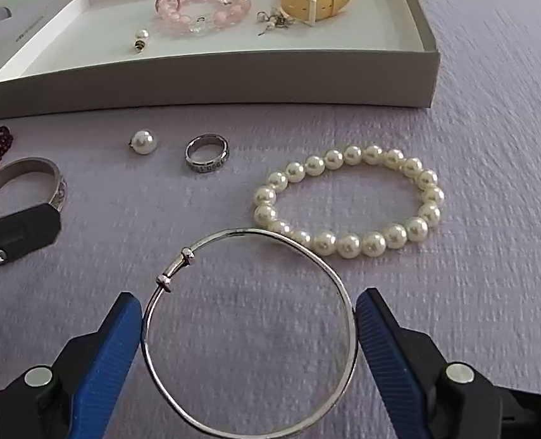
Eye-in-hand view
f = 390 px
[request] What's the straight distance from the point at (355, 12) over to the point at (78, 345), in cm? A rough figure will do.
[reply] 28 centimeters
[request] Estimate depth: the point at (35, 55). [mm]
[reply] 292 millimeters
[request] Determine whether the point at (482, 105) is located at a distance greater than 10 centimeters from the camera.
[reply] yes
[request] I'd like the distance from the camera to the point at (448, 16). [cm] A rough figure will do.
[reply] 26 centimeters
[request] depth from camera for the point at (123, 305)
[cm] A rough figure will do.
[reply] 11 centimeters
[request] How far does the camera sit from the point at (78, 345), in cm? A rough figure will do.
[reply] 9 centimeters
